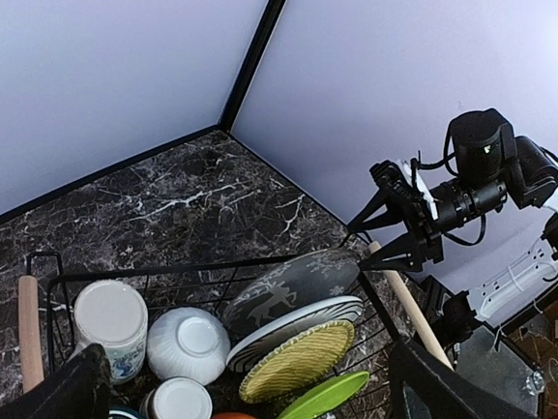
which direction does the patterned mug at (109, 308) need to be dragged to reach the grey snowflake plate at (322, 274), right or left? right
Based on the image, should the gripper go left or right to approach the striped plate at (339, 308)? right
Where the striped plate at (339, 308) currently is, that's where the white bowl at (189, 345) should go; what's the move in the camera's left/right, up/down and forward/back directions? Use cm. Roughly is fine. Count left and up and forward as positive. [-18, +4, +1]
to line up with the woven yellow plate at (299, 363), should the gripper go left or right? right
If the grey snowflake plate at (322, 274) were slid to the woven yellow plate at (299, 363), which way would it move in the image, down or up? down
